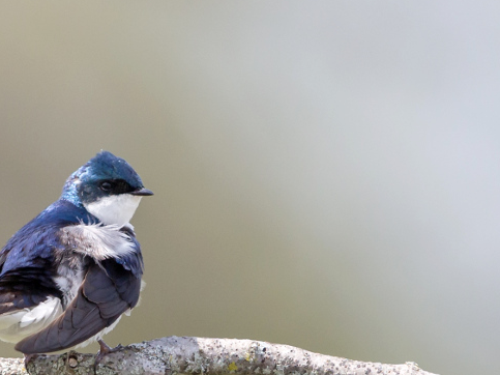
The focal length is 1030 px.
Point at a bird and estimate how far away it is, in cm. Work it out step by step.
Pixel: (67, 267)
Edges: (10, 342), (138, 174)
Apparent span = sqrt((138 - 10)^2 + (342 - 174)^2) = 211 px
Actual span: about 8.3 cm
Distance from the camera = focal length * actual span / apparent span = 1030 * 8.3 / 211 = 40.5 cm
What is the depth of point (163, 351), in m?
0.38
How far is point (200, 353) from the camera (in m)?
0.38
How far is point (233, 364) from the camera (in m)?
0.37
